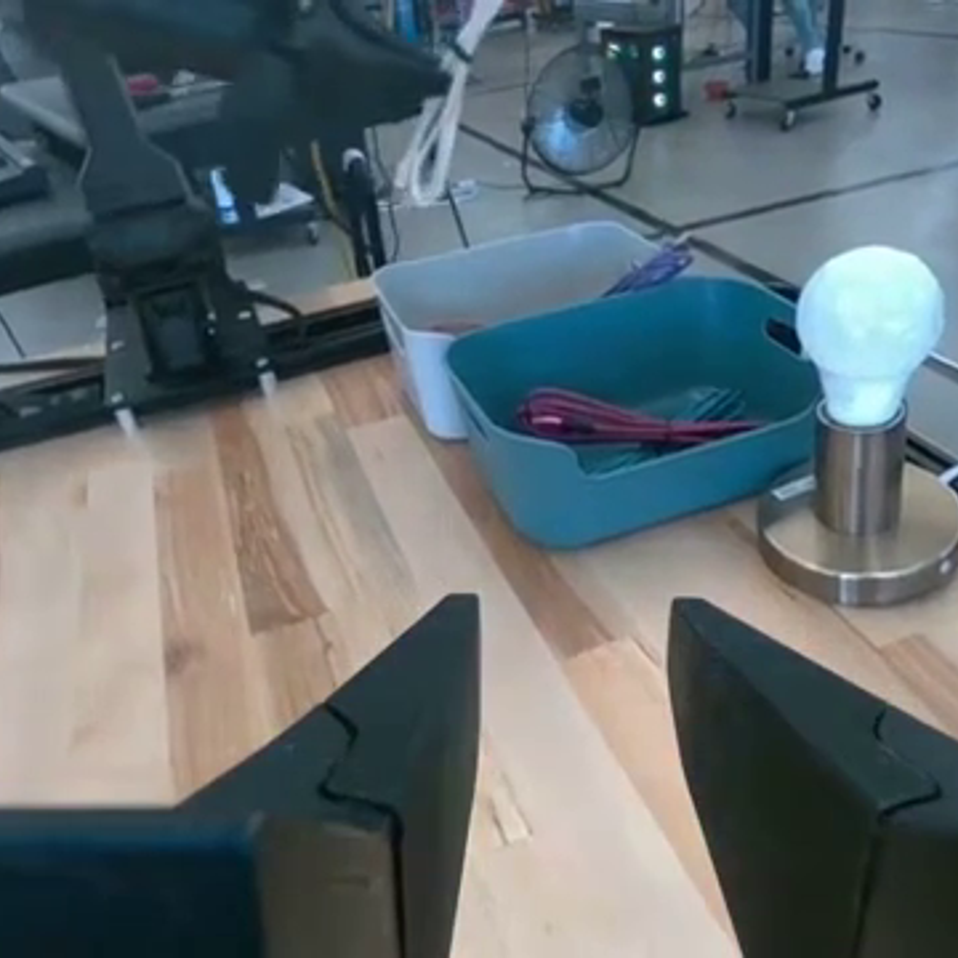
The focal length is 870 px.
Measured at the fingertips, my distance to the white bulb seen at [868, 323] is 29.6 centimetres.
